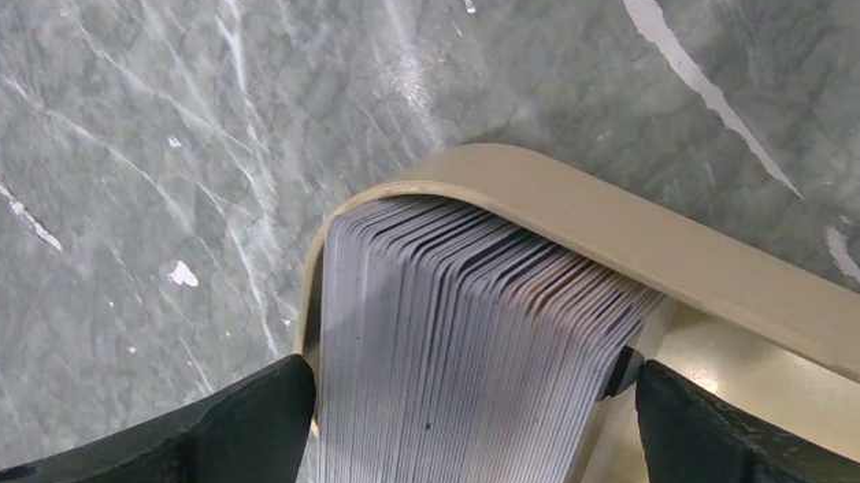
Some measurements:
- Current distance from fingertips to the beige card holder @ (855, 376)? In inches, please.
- Approx. 3.3 inches.
